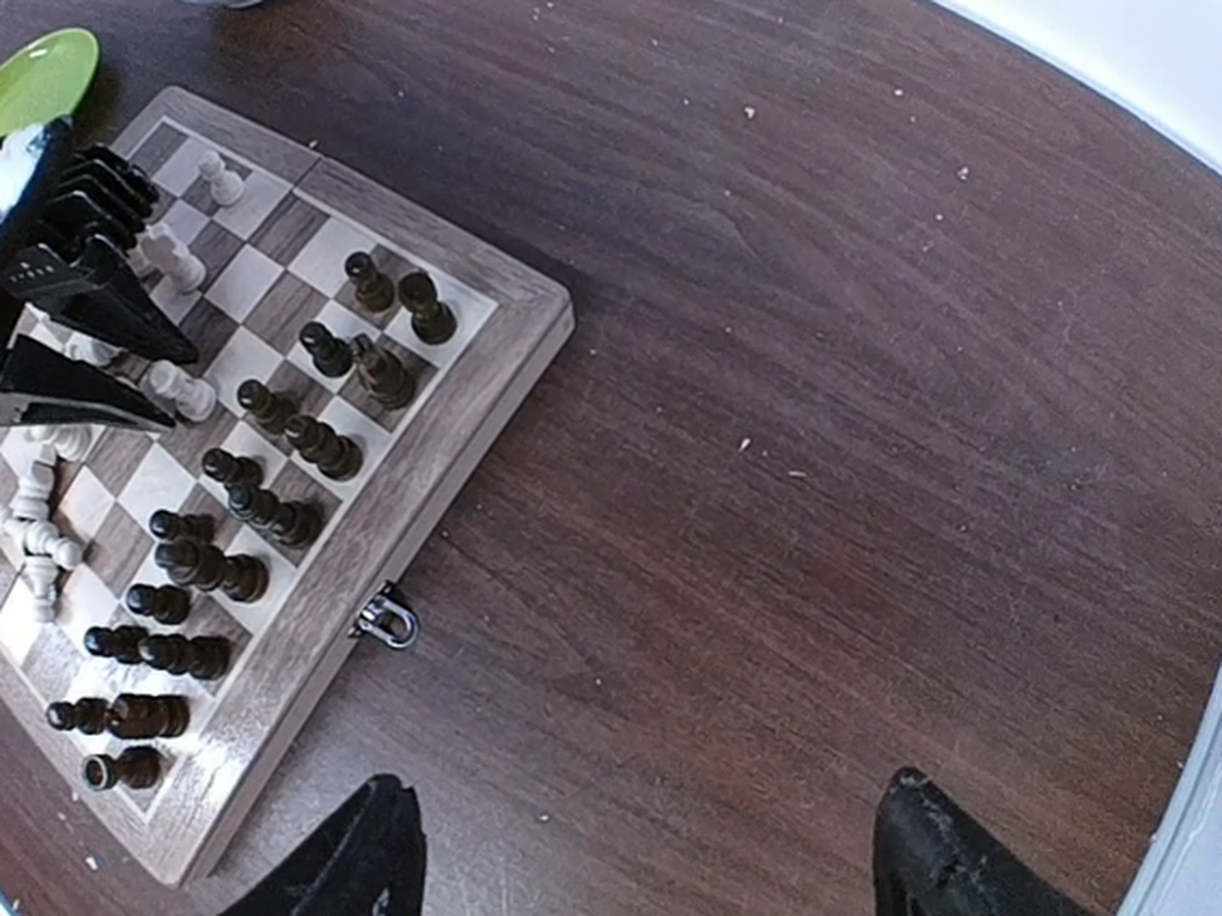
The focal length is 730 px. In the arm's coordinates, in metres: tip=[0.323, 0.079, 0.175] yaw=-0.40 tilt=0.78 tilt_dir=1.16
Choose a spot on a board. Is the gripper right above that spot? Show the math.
Board: pixel (274, 251)
Going straight down, the gripper lands at: (638, 739)
Gap right in the image ~ -0.156 m
Gap up in the image ~ 0.191 m
Image right, in the arm's axes = (cos(yaw), sin(yaw)) = (cos(-0.40), sin(-0.40)) = (0.921, -0.389)
Image up, in the arm's axes = (-sin(yaw), cos(yaw)) = (0.389, 0.921)
Move = gap right * image right + gap up * image up = -0.156 * (0.921, -0.389) + 0.191 * (0.389, 0.921) = (-0.069, 0.237) m
Goal = tip + move = (0.323, 0.079) + (-0.069, 0.237) = (0.254, 0.316) m
Length of the move = sqrt((-0.069)**2 + 0.237**2) = 0.247 m
Lined up (within 0.02 m)? 0.247 >= 0.02, so no
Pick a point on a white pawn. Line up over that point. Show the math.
White pawn: pixel (195, 395)
Going straight down, the gripper lands at: (638, 739)
Gap right in the image ~ -0.178 m
Gap up in the image ~ 0.122 m
Image right, in the arm's axes = (cos(yaw), sin(yaw)) = (cos(-0.40), sin(-0.40)) = (0.921, -0.389)
Image up, in the arm's axes = (-sin(yaw), cos(yaw)) = (0.389, 0.921)
Move = gap right * image right + gap up * image up = -0.178 * (0.921, -0.389) + 0.122 * (0.389, 0.921) = (-0.116, 0.182) m
Goal = tip + move = (0.323, 0.079) + (-0.116, 0.182) = (0.207, 0.261) m
Length of the move = sqrt((-0.116)**2 + 0.182**2) = 0.216 m
Lined up already (within 0.02 m)? 0.216 >= 0.02, so no
